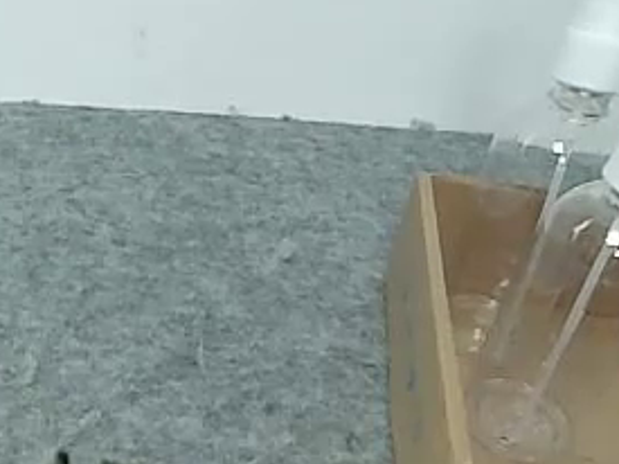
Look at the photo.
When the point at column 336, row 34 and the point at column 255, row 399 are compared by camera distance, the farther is the point at column 336, row 34.
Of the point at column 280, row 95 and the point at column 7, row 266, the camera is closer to the point at column 7, row 266.
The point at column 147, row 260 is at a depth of forty-seven centimetres.
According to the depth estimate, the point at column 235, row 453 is thirty-nine centimetres from the camera.
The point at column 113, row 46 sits sixty centimetres from the camera.
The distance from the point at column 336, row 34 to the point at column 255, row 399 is twenty-eight centimetres.
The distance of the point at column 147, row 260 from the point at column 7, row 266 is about seven centimetres.
